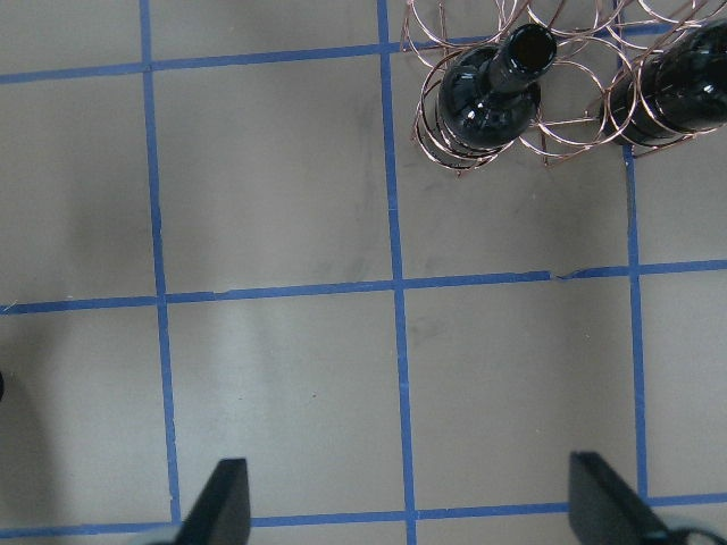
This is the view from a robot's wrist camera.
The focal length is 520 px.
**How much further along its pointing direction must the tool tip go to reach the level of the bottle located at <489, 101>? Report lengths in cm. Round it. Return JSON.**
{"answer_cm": 20}

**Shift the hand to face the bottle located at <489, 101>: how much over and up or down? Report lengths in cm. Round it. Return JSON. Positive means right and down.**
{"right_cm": 7, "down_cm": -15}

